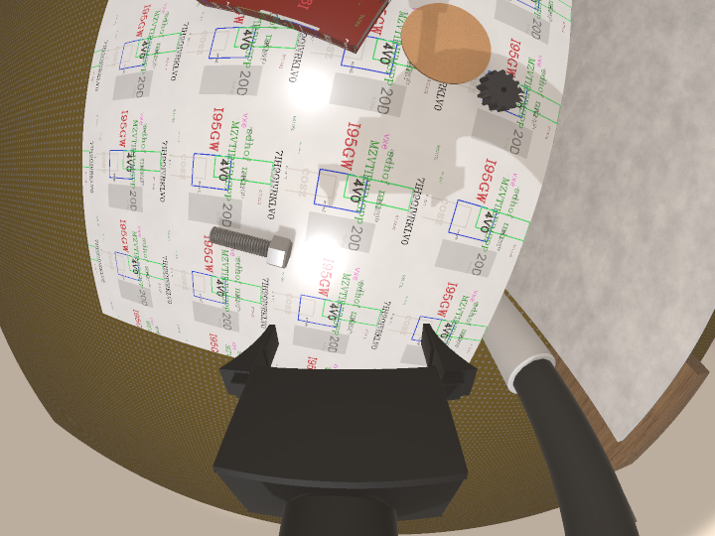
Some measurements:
Input: The coaster at [446, 43] is how far from the bolt at [254, 245]?
A) 29.6cm
B) 57.8cm
Output: A) 29.6cm
Input: i need the depth for the surface at [278, 69]
A) 37.0cm
B) 15.8cm
C) 24.2cm
D) 10.3cm
Output: C) 24.2cm
Input: Give the 3D distance separating the surface at [366, 202] and the gear at [499, 90].
A) 9.4cm
B) 4.8cm
C) 18.4cm
Output: C) 18.4cm
Input: Is the gear at [499, 90] more distant from the camera than 50cm?
A) No
B) Yes
Output: A) No
Input: The bolt at [254, 245] — depth?
A) 20.3cm
B) 29.7cm
Output: B) 29.7cm
Input: In terms of distance to the camera, which is greater: the surface at [432, 288] or the coaster at [446, 43]?
A) the coaster at [446, 43]
B) the surface at [432, 288]
Output: B) the surface at [432, 288]
